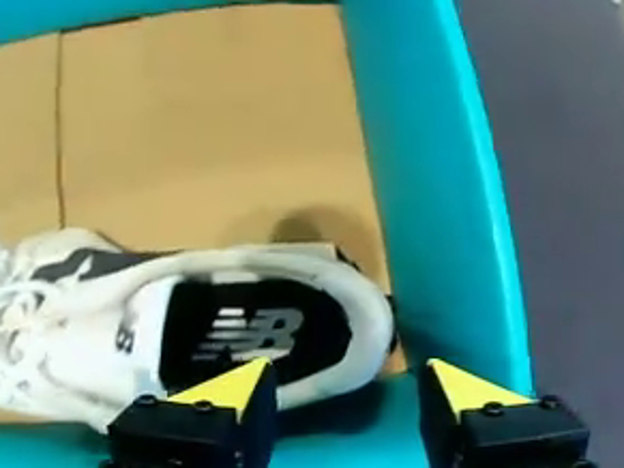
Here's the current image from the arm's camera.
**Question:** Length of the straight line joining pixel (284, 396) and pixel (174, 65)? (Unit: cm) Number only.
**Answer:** 22.2

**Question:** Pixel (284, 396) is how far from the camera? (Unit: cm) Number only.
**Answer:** 19.3

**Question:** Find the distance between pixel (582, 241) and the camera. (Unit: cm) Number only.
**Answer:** 32.0

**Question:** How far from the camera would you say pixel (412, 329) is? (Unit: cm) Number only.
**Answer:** 27.1

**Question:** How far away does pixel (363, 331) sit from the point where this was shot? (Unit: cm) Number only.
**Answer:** 17.0

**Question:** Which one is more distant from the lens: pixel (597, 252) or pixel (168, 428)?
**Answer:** pixel (597, 252)

